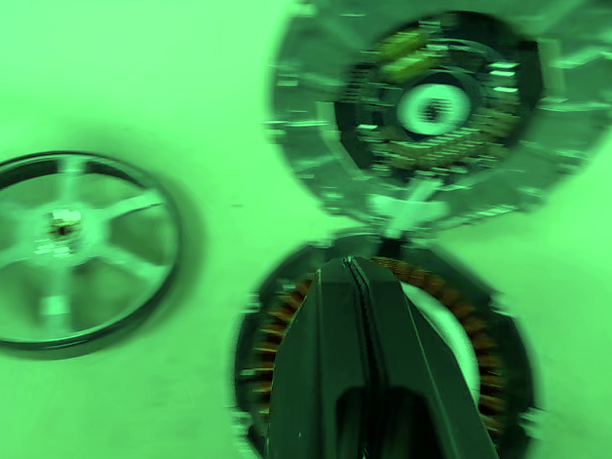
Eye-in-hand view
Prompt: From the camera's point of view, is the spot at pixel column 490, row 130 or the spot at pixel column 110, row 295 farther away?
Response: spot at pixel column 110, row 295

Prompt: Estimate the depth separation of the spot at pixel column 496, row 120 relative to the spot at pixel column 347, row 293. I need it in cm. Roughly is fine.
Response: 4

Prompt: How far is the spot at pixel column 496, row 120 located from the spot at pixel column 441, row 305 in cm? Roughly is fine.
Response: 6

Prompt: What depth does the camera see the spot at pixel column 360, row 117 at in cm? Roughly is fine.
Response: 12

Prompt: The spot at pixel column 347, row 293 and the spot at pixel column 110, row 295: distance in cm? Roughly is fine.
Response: 12

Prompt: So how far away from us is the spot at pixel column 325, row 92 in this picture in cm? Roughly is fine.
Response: 11

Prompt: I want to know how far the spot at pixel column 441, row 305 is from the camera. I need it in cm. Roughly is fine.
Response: 13

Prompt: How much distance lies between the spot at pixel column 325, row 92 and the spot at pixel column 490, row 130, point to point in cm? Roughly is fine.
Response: 5

